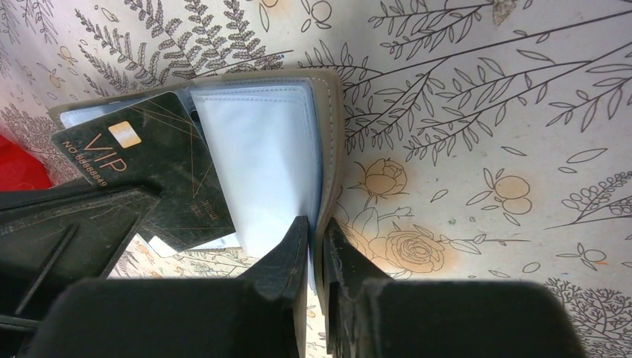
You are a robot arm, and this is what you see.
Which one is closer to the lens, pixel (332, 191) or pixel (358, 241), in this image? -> Pixel (332, 191).
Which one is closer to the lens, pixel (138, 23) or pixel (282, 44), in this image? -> Pixel (282, 44).
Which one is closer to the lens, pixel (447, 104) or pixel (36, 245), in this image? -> Pixel (447, 104).
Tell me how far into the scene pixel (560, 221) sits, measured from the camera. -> 0.107 metres.
